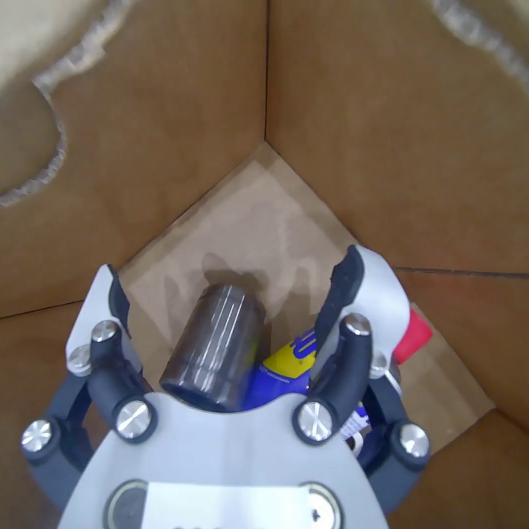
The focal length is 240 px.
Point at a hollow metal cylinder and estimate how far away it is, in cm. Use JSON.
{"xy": [210, 364], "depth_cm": 13.2}
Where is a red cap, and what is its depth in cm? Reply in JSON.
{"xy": [417, 335], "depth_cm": 13.9}
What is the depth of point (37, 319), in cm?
16.0
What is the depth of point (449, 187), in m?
0.085
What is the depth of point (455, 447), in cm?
17.5
